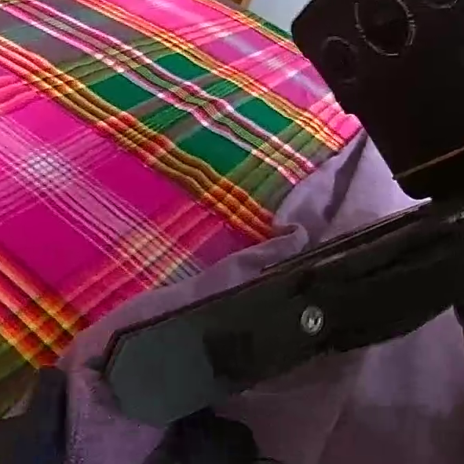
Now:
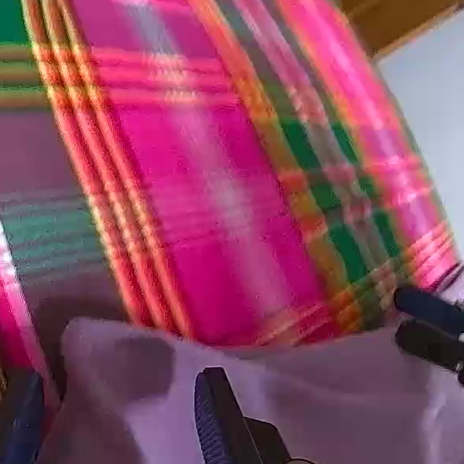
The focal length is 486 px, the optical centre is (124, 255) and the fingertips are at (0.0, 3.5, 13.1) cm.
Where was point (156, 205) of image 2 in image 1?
out of view
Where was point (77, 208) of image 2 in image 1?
out of view
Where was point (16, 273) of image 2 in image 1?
out of view
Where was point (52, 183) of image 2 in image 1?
out of view
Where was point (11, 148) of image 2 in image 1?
out of view
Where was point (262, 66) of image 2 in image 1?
[60, 53]
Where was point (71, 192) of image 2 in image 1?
out of view
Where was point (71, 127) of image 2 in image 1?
out of view
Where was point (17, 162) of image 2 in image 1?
out of view
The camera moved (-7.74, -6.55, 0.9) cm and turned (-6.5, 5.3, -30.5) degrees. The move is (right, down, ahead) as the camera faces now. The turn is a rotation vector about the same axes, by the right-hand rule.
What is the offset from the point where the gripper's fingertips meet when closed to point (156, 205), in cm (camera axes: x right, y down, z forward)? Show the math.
In image 1: out of view, so can't triangulate
Depth: about 19.7 cm
Right of the camera = (x - centre x) * depth / focal length = (156 - 124) * 19.7 / 486 = 1.3 cm
Down from the camera = (y - centre y) * depth / focal length = (205 - 255) * 19.7 / 486 = -2.0 cm
From the fingertips = (right, down, depth) - fingertips = (1.3, -2.0, 19.7) - (0.0, 3.5, 13.1) = (1.3, -5.5, 6.6) cm
If I closed now, would that point be between the fingertips? no
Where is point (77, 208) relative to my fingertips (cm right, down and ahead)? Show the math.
In image 1: out of view, so can't triangulate
Depth: about 17.3 cm
Right of the camera = (x - centre x) * depth / focal length = (77 - 124) * 17.3 / 486 = -1.7 cm
Down from the camera = (y - centre y) * depth / focal length = (208 - 255) * 17.3 / 486 = -1.7 cm
From the fingertips = (right, down, depth) - fingertips = (-1.7, -1.7, 17.3) - (0.0, 3.5, 13.1) = (-1.7, -5.2, 4.2) cm
If I closed now, would that point be between the fingertips? no
